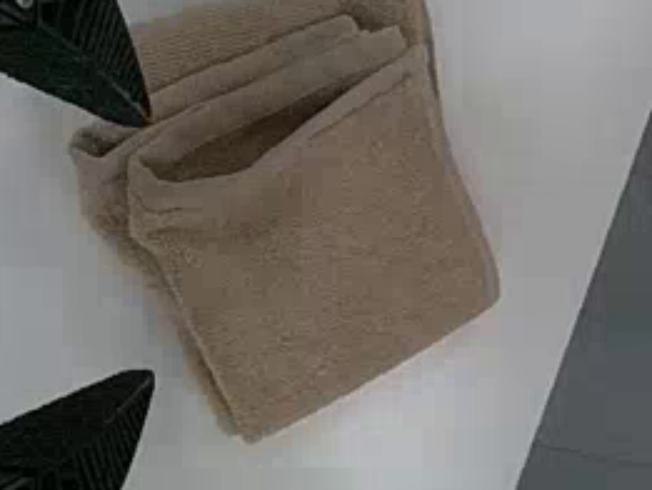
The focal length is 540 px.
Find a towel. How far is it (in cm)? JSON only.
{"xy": [281, 203], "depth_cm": 25.7}
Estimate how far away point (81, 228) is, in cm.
26.7
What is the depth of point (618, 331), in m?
1.619
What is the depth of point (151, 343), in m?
0.294
